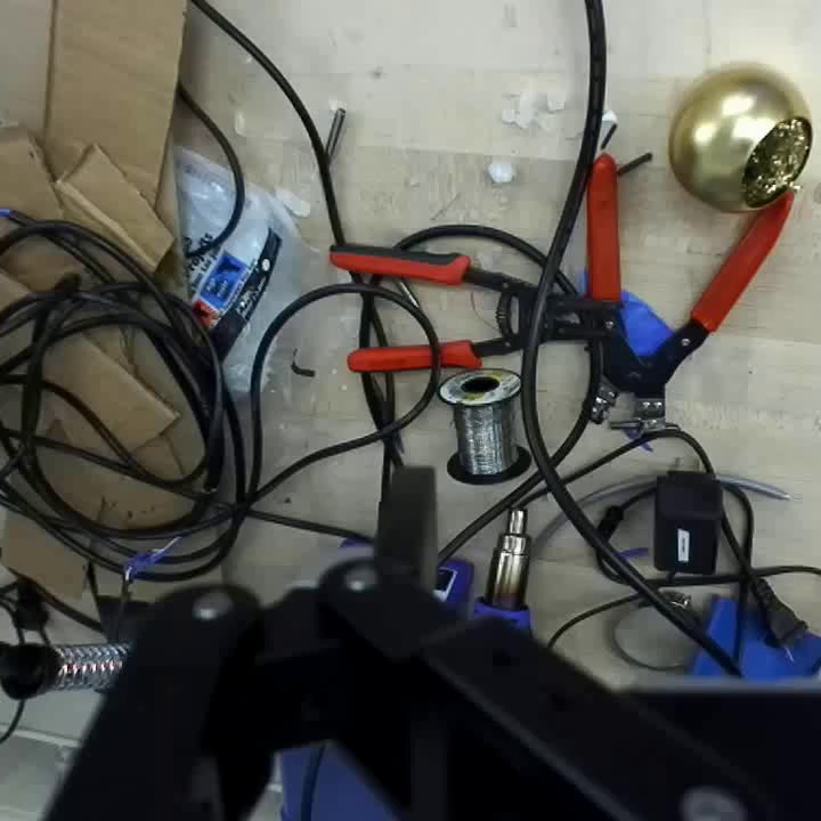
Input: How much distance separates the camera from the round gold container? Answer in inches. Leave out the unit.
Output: 14.9
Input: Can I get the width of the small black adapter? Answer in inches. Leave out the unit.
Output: 1.6
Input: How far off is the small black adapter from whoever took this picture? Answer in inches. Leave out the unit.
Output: 19.3
